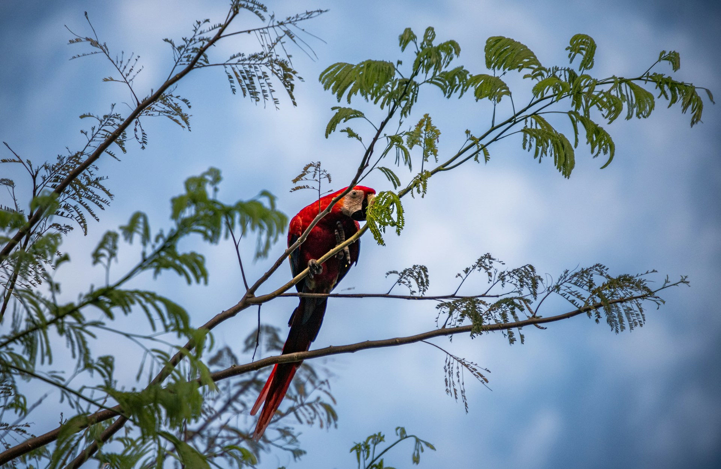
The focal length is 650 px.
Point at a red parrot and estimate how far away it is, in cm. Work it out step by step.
Position in the image: (313, 283)
Edge pixels: (257, 440), (356, 185)
Size in pixels = √((356 − 257)² + (440 − 185)²) = 274 px
Physical size ≈ 78.0 cm
Distance from the camera = focal length × physical size ÷ size in pixels = 650 × 78.0 ÷ 274 = 185.0 cm
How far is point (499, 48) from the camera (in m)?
1.263
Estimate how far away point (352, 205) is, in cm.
183.3
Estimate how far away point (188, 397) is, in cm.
92.8
